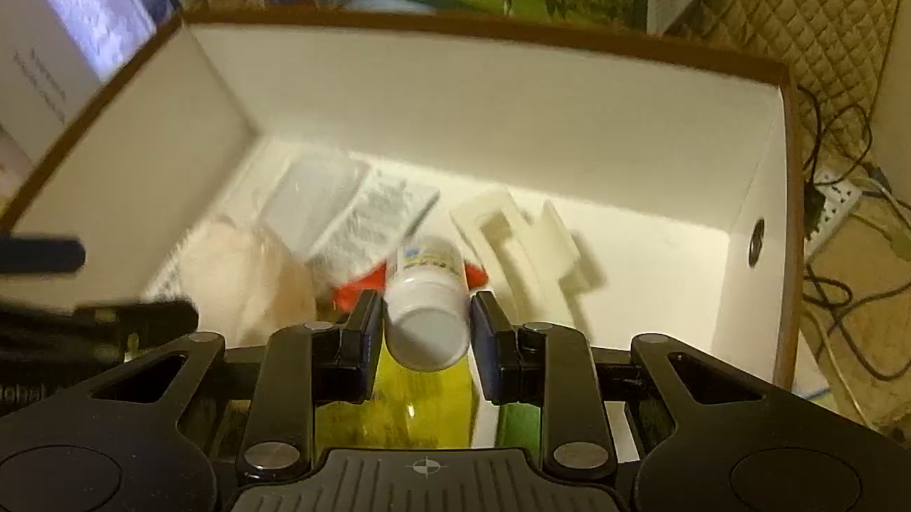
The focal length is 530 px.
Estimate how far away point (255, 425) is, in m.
0.063
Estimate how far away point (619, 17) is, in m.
0.297
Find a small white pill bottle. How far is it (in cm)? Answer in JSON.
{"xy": [428, 295], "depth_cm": 13.3}
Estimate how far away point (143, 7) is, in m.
0.397
